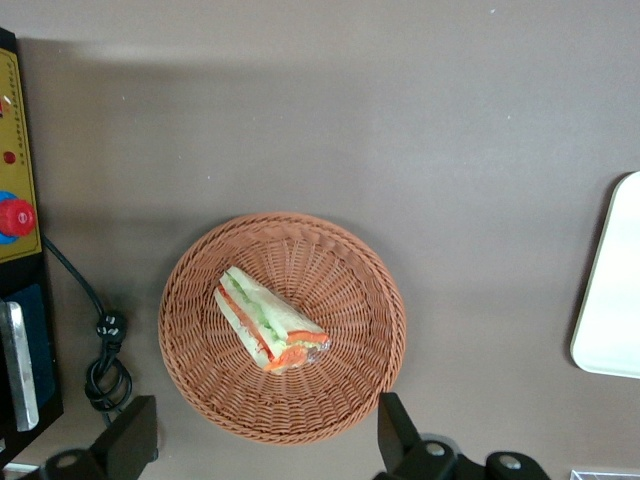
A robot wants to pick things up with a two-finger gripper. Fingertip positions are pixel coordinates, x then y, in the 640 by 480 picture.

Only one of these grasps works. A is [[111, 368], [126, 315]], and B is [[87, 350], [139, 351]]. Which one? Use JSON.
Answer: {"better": "B", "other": "too_narrow"}

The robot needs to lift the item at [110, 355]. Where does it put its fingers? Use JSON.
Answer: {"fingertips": [[92, 350], [134, 350]]}

